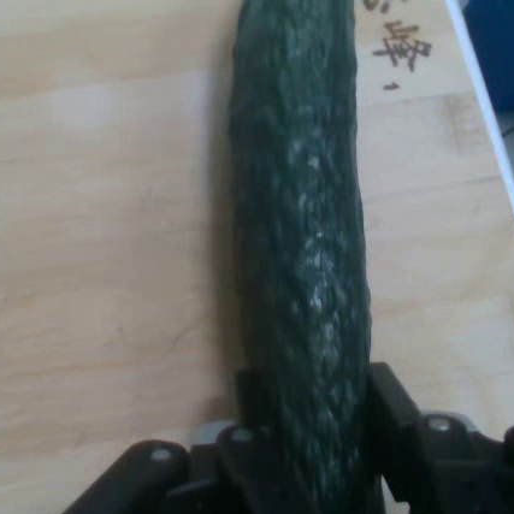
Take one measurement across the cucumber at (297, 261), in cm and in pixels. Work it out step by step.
True size ≈ 3.2 cm
Endpoints: (238, 265), (365, 257)
Size in pixels = √((365 − 238)² + (265 − 257)²) = 127 px
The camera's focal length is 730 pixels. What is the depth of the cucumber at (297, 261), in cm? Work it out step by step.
Distance from the camera = focal length × true size ÷ size in pixels = 730 × 3.2 ÷ 127 = 18.4 cm
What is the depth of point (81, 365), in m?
0.222
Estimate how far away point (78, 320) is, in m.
0.225
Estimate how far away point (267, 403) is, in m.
0.172
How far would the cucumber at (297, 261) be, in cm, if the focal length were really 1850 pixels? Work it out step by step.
Distance from the camera = focal length × true size ÷ size in pixels = 1850 × 3.2 ÷ 127 = 46.6 cm
